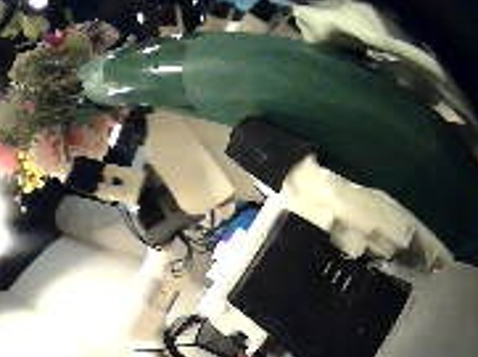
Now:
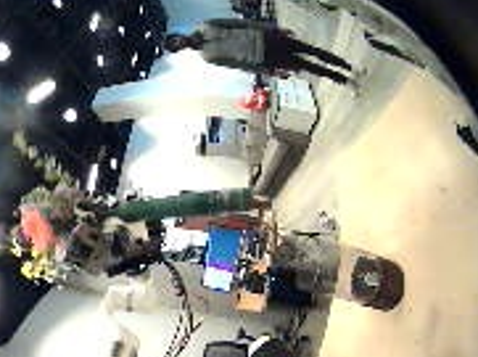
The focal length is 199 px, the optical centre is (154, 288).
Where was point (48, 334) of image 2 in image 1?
[50, 284]
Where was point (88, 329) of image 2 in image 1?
[90, 283]
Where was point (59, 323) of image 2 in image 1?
[61, 275]
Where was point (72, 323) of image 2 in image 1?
[75, 276]
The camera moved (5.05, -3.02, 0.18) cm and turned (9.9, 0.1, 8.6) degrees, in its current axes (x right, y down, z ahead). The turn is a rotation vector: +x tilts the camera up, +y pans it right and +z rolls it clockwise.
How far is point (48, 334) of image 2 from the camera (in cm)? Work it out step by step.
Same point in image 1: (50, 284)
Lens distortion: too large to triangulate
Depth by eye: about 247.3 cm
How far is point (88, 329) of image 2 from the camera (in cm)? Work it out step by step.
Same point in image 1: (90, 283)
Lens distortion: small
Without the rotation = (90, 283) rotated by (-9.9, -0.1, -8.6) degrees = (91, 327)
Shift in x = 91 - 88 = 3 px, too small to triangulate
Depth by eye: about 255.9 cm
